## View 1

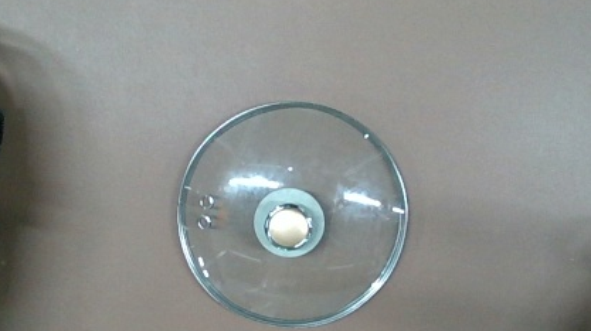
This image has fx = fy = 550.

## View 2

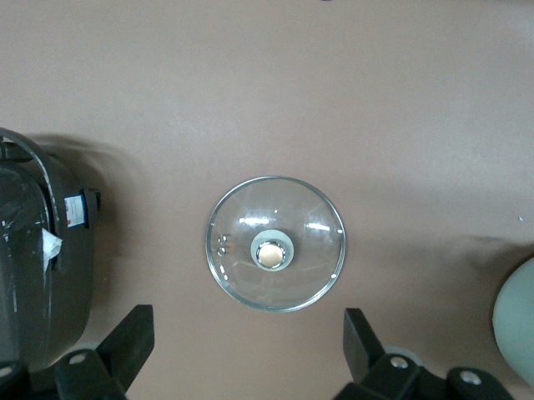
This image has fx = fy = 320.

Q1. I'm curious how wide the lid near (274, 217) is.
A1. 0.244 m

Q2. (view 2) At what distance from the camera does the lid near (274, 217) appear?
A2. 0.555 m

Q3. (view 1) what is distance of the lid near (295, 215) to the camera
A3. 0.529 m

